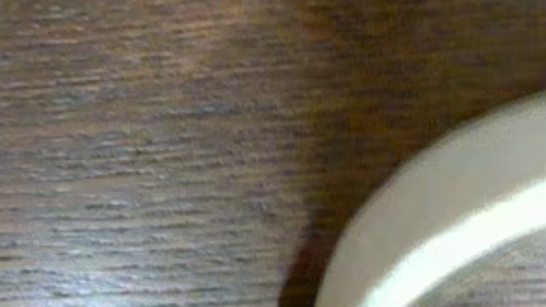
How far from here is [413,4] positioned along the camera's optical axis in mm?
81

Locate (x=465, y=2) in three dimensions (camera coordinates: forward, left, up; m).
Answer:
(0.080, -0.027, 0.021)

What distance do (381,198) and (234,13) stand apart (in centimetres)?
3.3

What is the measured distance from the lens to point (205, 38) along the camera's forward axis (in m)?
0.086

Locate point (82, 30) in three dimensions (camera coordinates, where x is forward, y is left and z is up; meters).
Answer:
(0.088, 0.027, 0.017)

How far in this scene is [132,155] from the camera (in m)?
0.094

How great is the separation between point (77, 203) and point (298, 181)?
0.035m

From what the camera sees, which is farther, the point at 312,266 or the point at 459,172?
the point at 312,266

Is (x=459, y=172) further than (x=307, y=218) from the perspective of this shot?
No

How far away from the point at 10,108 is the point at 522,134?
0.073 m

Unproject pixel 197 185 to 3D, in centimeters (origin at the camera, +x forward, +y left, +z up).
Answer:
(9.4, 1.1, -0.5)

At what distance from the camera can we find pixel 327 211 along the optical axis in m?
0.093

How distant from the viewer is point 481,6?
8.0 cm

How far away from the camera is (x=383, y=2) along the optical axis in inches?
3.20

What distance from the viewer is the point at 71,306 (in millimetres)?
104

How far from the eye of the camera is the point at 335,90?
87 mm

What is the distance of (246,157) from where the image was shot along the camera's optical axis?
0.301ft

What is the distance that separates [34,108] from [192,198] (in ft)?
0.087

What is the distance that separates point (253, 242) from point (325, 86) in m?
0.028
